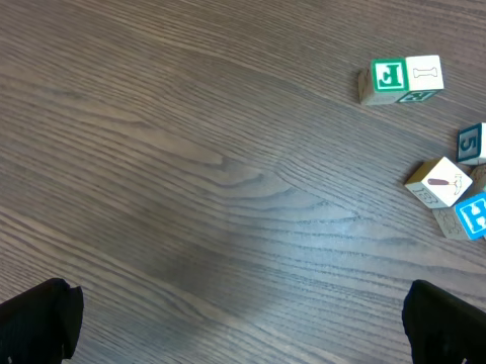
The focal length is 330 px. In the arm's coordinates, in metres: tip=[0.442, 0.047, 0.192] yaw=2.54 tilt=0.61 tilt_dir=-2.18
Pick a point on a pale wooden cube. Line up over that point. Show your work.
Pale wooden cube: pixel (438, 182)
Spot straight below the gripper: (227, 256)
Offset right in the picture ≈ 0.172 m
Offset up in the picture ≈ 0.062 m
Picture right, in the arm's axes = (cos(yaw), sin(yaw)) = (cos(2.54), sin(2.54)) = (-0.824, 0.566)
Picture up, in the arm's axes = (-sin(yaw), cos(yaw)) = (-0.566, -0.824)
Move = offset right * picture right + offset up * picture up = 0.172 * (-0.824, 0.566) + 0.062 * (-0.566, -0.824) = (-0.177, 0.046) m
New position = tip + move = (0.442, 0.047) + (-0.177, 0.046) = (0.265, 0.093) m
Length of the move = sqrt((-0.177)^2 + 0.046^2) = 0.183 m
Lined up already (within 0.02 m)? 0.183 >= 0.02, so no
